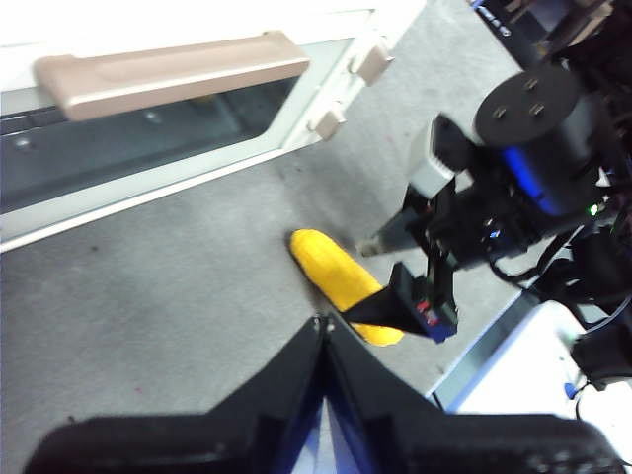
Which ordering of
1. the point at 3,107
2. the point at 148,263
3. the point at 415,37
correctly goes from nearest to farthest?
the point at 3,107
the point at 148,263
the point at 415,37

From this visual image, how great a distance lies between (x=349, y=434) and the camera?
85 mm

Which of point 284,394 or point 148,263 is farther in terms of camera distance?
point 148,263

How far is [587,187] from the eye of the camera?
27.1cm

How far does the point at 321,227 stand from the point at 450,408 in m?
0.216

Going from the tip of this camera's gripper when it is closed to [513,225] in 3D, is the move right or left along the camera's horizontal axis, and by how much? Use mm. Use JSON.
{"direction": "right", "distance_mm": 127}

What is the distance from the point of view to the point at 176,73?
204mm

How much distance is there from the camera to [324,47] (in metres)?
0.306

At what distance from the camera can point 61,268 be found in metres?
0.330

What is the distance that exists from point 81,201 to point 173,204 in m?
0.097

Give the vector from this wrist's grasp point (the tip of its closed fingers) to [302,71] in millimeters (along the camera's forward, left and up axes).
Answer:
(135, 13, 125)

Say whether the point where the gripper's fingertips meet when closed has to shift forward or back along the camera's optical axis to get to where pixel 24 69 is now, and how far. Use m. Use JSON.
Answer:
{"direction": "forward", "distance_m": 0.056}

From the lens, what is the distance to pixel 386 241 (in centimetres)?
41.3

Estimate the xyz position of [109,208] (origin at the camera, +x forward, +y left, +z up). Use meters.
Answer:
(0.330, 0.157, 0.021)

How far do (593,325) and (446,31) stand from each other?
21.16 inches

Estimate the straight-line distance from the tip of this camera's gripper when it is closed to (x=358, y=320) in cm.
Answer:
25.0

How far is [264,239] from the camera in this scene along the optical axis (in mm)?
422

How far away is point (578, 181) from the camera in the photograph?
268 millimetres

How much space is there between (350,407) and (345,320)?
31.2 centimetres

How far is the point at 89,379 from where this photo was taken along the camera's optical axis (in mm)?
305

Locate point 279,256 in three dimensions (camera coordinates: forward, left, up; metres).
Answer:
(0.421, 0.041, -0.018)

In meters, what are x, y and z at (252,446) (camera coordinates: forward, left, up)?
(0.052, 0.008, -0.024)

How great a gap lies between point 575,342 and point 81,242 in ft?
1.836

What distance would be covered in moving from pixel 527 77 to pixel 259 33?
160mm

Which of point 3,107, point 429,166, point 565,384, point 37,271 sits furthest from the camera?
point 565,384

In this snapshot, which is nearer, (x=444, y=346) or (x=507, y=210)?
(x=507, y=210)
